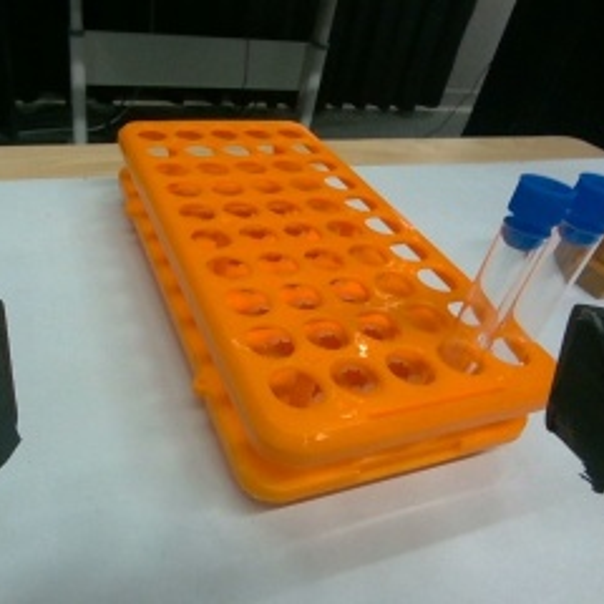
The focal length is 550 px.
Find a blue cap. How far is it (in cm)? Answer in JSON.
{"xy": [542, 197], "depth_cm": 15.8}
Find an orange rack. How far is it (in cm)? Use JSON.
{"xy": [315, 293], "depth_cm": 22.3}
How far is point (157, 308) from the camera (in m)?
0.275
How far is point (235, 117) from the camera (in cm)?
219.6
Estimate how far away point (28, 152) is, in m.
0.431
